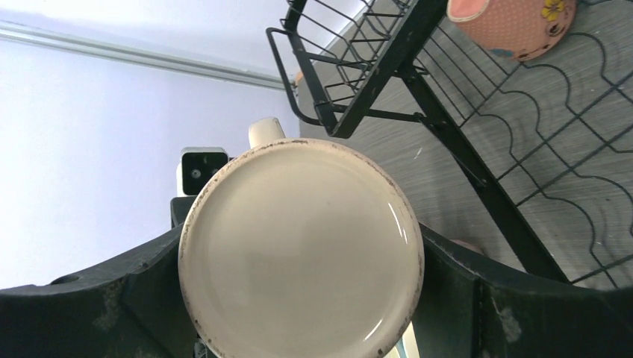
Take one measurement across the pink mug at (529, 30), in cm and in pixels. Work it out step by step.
Physical size ≈ 10.3 cm
Edges: (461, 30), (567, 30)
Size in the image = 567 - 461 = 106 px
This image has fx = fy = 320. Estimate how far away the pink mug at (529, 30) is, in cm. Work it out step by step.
Distance = focal length * physical size / size in the image = 320 * 10.3 / 106 = 31.1 cm
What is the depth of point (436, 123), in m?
0.408
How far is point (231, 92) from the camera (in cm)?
93.4
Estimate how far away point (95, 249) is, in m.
0.718
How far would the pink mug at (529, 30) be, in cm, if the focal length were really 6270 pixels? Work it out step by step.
Distance = focal length * physical size / size in the image = 6270 * 10.3 / 106 = 609.3 cm
